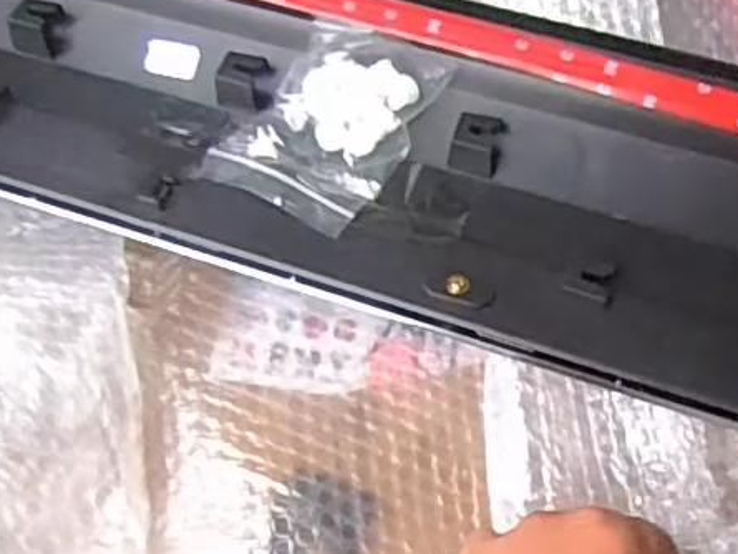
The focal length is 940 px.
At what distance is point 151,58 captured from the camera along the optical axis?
49.1cm

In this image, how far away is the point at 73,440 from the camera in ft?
1.317

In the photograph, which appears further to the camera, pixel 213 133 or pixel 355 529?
pixel 213 133

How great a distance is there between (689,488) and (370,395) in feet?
0.473

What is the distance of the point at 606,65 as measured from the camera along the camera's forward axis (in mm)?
432

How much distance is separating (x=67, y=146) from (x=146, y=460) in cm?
16.1

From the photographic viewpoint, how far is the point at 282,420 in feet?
1.351

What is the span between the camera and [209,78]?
48.4 centimetres

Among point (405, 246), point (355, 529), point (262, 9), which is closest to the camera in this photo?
point (355, 529)

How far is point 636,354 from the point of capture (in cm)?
39.8

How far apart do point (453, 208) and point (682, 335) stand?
120mm

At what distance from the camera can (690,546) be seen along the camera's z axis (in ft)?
1.274

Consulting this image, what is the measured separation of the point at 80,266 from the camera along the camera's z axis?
428mm

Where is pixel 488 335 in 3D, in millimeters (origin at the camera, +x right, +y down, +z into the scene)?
(52, 26, 410)

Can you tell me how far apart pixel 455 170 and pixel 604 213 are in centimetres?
7.4

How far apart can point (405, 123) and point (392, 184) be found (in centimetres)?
3.1

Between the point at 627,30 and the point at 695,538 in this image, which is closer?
the point at 695,538

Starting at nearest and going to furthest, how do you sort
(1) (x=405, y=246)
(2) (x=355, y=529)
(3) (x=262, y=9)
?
1. (2) (x=355, y=529)
2. (1) (x=405, y=246)
3. (3) (x=262, y=9)

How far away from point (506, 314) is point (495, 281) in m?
0.017

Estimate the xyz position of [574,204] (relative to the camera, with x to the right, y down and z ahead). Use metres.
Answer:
(0.097, -0.034, 0.440)

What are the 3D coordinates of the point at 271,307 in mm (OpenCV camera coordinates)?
(-47, 15, 460)

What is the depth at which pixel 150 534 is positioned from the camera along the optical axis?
404 millimetres

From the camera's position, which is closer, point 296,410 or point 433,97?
point 296,410
